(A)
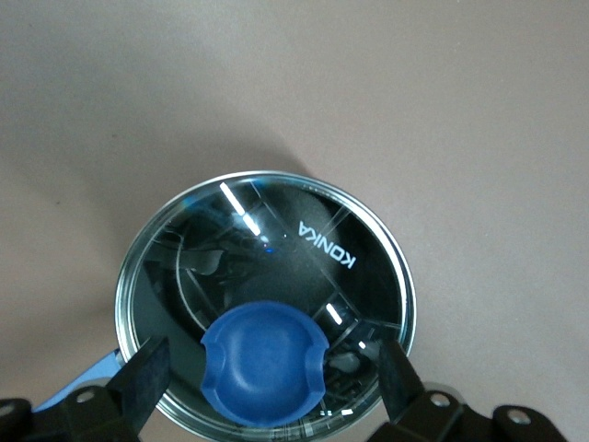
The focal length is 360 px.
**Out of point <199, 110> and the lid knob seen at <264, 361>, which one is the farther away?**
Point <199, 110>.

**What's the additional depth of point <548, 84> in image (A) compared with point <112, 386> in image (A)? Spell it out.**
Sixteen centimetres.

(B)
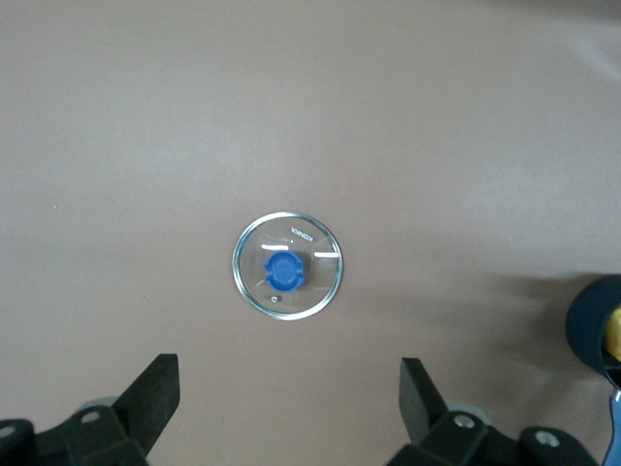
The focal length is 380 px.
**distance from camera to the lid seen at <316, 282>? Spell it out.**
Sixty centimetres.

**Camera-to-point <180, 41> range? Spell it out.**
Fifty-seven centimetres.

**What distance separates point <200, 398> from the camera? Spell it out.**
Sixty-three centimetres.

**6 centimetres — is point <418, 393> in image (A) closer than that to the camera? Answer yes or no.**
No.

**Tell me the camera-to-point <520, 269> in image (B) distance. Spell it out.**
Fifty-eight centimetres.

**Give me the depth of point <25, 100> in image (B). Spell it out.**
Fifty-nine centimetres.

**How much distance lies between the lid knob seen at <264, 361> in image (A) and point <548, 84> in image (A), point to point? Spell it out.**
Twenty-nine centimetres.

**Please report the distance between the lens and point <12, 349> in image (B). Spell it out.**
Sixty-three centimetres.

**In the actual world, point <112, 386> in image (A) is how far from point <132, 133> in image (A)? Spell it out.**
Twenty centimetres.

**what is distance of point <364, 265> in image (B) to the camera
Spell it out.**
Fifty-nine centimetres.

